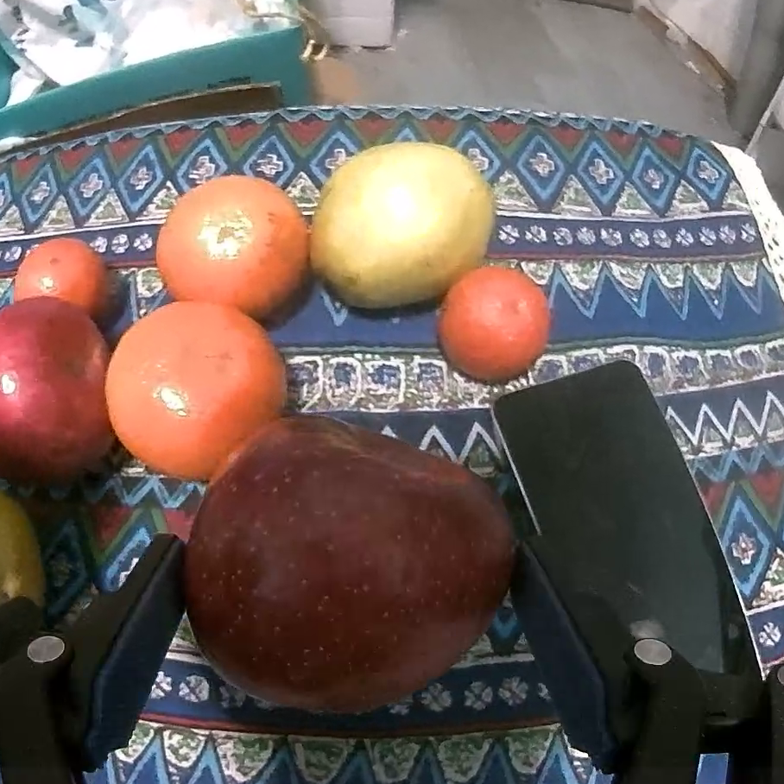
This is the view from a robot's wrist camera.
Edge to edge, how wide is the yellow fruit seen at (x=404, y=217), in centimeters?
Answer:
7.3 cm
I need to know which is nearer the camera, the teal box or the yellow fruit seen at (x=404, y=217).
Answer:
the yellow fruit
